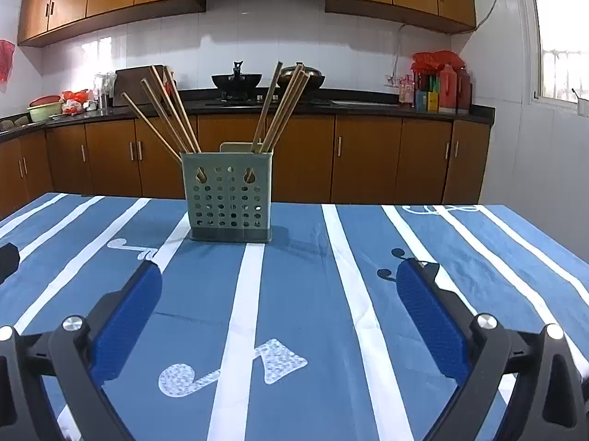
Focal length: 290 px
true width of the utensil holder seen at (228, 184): 0.128 m
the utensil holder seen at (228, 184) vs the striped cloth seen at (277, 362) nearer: The striped cloth
